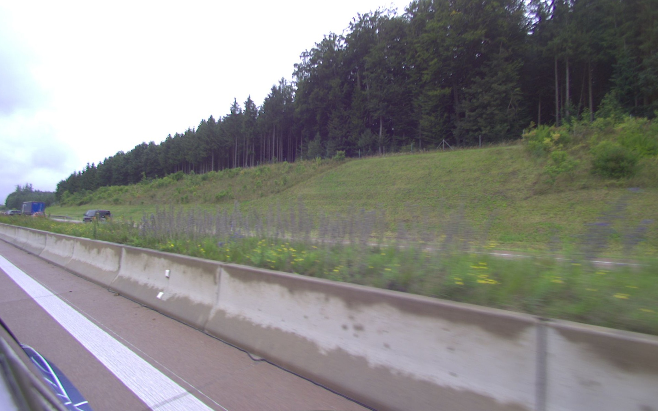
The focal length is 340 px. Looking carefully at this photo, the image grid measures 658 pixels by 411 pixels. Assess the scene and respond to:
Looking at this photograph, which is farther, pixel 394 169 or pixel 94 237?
pixel 394 169

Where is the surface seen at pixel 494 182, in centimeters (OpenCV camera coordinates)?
(1575, -199, 3163)

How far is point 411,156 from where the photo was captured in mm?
50723

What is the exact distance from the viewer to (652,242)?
18150 mm

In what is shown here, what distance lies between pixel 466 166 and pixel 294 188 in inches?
986

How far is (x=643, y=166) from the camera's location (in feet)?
82.2

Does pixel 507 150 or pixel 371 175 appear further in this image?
pixel 371 175

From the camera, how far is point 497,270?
3.01m

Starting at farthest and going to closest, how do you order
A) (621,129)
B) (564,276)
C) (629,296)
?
(621,129)
(564,276)
(629,296)

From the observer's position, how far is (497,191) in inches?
1172

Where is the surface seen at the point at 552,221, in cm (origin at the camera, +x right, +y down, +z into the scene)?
(1527, 113, 2280)

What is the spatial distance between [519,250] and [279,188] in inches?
2060

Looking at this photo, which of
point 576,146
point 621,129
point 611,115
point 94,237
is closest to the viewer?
point 94,237

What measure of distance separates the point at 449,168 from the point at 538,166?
9.22 metres

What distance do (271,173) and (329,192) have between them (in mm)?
20472

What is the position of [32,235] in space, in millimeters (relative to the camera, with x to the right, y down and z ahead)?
(-10815, 1136, 12698)

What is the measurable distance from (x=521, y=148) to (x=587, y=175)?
433 inches

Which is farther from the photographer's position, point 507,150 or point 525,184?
point 507,150

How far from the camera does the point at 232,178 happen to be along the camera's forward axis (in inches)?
3008

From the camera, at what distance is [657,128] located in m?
31.1

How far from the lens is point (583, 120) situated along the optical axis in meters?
39.3

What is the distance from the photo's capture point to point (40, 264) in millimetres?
9767

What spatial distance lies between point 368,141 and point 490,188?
32.4 m
